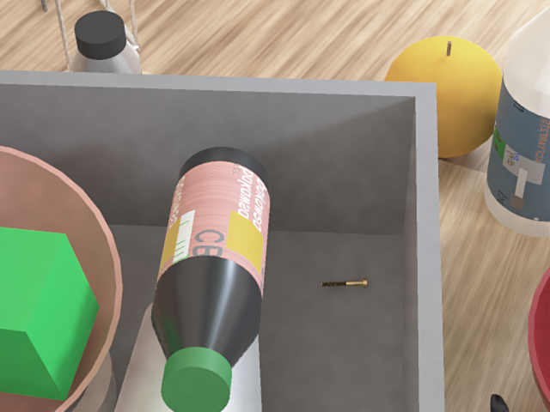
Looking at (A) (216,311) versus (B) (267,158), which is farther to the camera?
(B) (267,158)

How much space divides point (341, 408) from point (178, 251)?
5.85 inches

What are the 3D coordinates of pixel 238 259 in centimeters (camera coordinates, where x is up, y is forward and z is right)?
(-2.5, 58.4, -1.7)

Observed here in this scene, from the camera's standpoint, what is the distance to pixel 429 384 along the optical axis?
54.9cm

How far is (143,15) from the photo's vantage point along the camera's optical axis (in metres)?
0.899

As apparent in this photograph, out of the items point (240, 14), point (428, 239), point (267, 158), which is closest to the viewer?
point (428, 239)

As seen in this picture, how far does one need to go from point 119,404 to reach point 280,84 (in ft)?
0.631

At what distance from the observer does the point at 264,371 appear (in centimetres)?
69.3

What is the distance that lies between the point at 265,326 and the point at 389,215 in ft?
0.332

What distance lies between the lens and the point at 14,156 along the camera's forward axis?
2.094ft

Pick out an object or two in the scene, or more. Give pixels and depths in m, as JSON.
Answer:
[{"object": "bottle", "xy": [210, 276], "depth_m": 0.566}]

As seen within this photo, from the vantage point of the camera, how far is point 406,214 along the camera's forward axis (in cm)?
71.5

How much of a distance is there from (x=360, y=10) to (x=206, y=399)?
16.96 inches

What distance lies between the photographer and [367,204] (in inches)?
28.95

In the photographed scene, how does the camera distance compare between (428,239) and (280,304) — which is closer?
(428,239)

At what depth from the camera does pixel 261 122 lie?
0.688 meters

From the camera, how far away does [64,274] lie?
1.854 ft

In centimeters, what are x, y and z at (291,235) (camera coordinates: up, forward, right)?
(-1.8, 75.6, 1.0)
